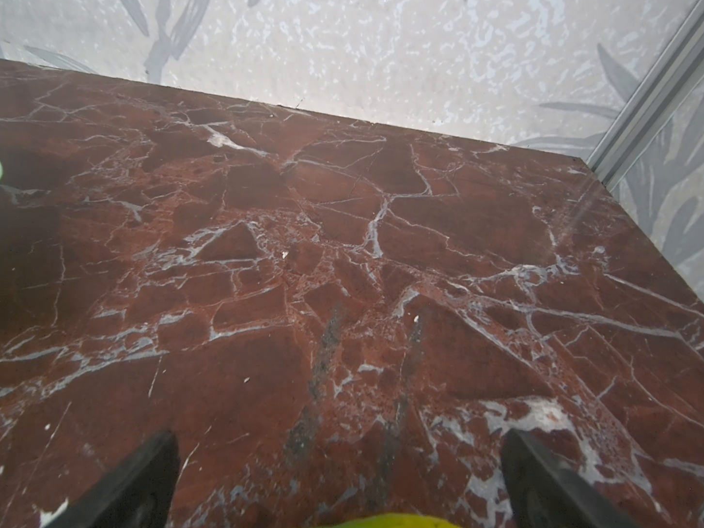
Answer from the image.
the spot at pixel (482, 323) distance to camera	22.8 cm.
the spot at pixel (408, 326) depth	21.6 cm.
sensor-to-spot at pixel (133, 127) distance	31.6 cm.
